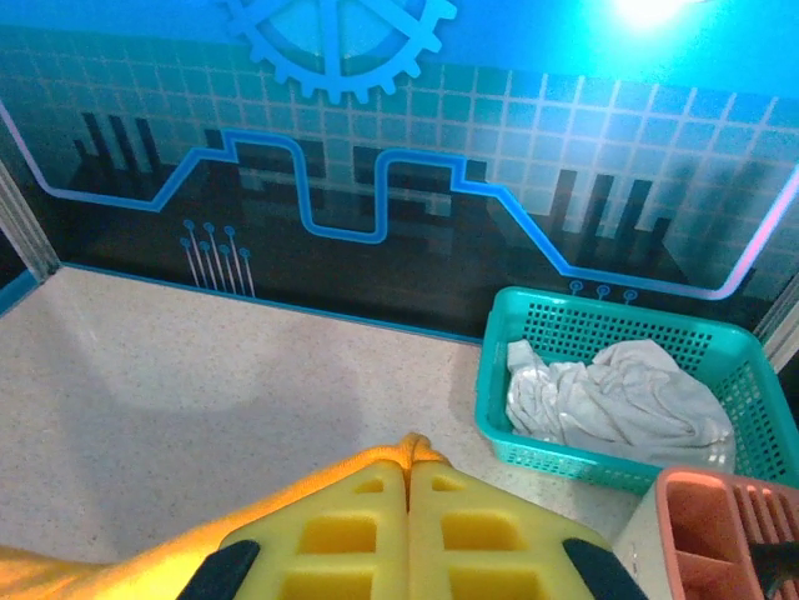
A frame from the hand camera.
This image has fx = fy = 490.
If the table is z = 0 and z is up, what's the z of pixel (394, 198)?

It's 8.8 inches up.

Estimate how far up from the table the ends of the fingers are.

I'd estimate 18.9 inches.

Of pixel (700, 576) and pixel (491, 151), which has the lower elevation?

Pixel (700, 576) is lower.

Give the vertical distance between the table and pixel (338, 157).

Its height is 10.7 inches.

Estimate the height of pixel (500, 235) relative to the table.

It's 7.4 inches up.

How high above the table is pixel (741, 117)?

Its height is 14.9 inches.

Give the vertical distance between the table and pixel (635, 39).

It's 17.3 inches up.

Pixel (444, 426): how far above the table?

It's 0.0 inches up.

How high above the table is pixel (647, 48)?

Its height is 17.1 inches.

